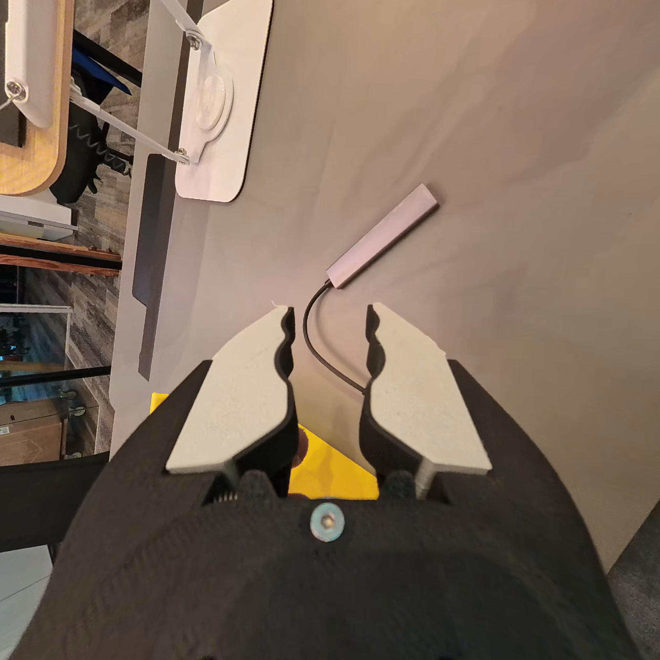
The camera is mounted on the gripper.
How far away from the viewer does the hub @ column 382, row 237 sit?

Approximately 22.4 cm

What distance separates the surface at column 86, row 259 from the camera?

Approximately 159.4 cm

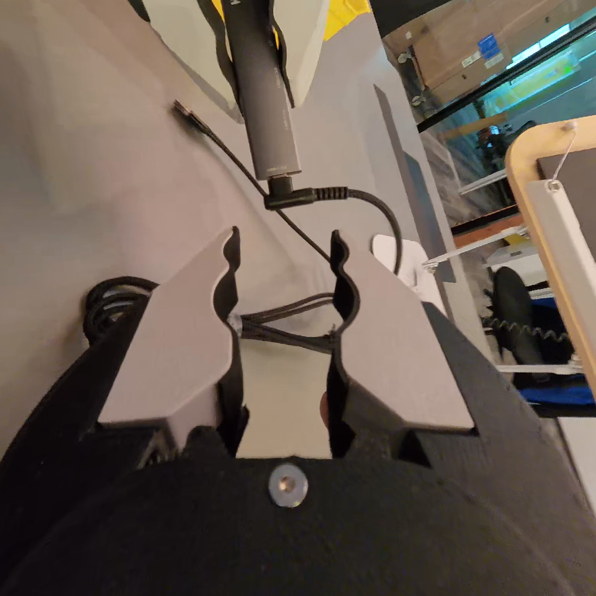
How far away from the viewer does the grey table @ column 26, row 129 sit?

Approximately 15.3 cm

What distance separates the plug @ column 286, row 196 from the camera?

Approximately 14.6 cm

